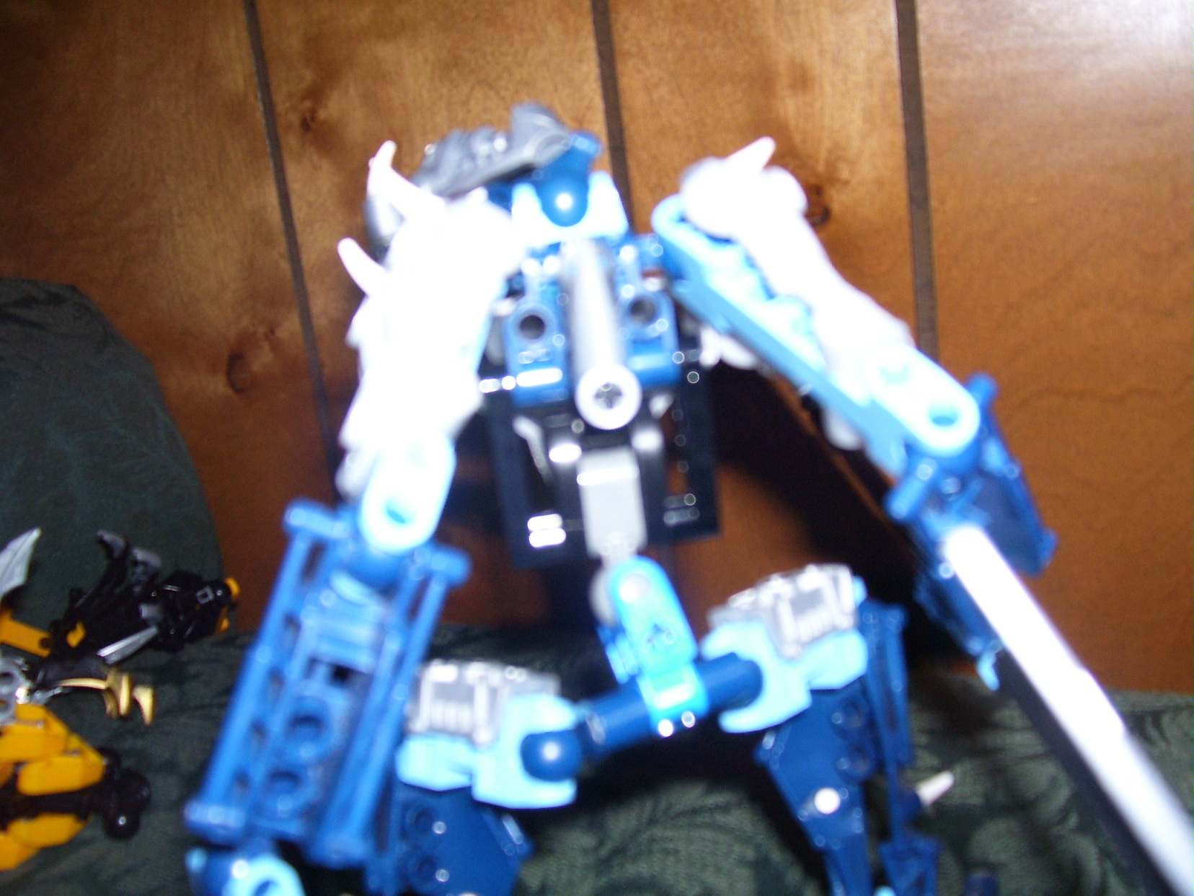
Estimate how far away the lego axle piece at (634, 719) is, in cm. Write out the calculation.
Endpoints: (522, 762), (756, 664)
Physical size ≈ 3.8 cm
Size in pixels = √((756 - 522)² + (762 - 664)²) = 254 px
Focal length ≈ 1170 px
Distance = focal length × physical size / size in pixels = 1170 × 3.8 / 254 = 17.5 cm
